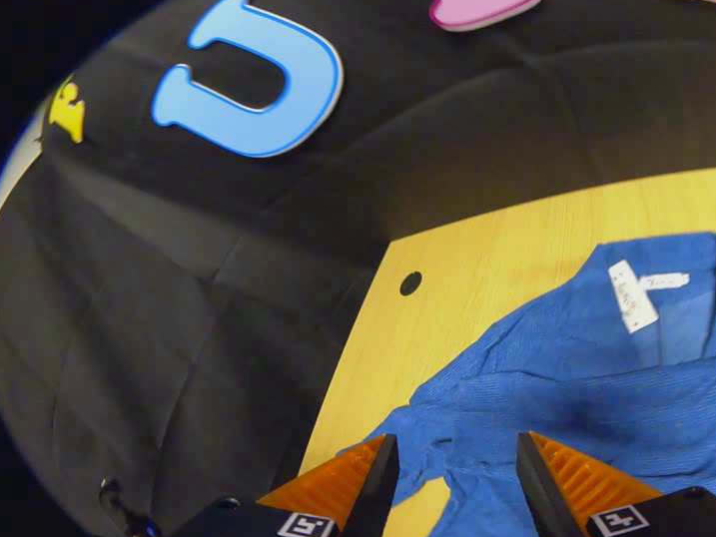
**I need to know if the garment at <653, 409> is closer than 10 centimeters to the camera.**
nope

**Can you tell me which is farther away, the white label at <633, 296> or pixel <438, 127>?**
pixel <438, 127>

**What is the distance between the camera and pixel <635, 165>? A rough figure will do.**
28 centimeters

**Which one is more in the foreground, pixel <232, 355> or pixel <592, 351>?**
pixel <592, 351>

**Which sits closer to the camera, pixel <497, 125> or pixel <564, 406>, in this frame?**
pixel <564, 406>

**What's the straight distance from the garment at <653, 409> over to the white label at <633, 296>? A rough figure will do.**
14 centimeters

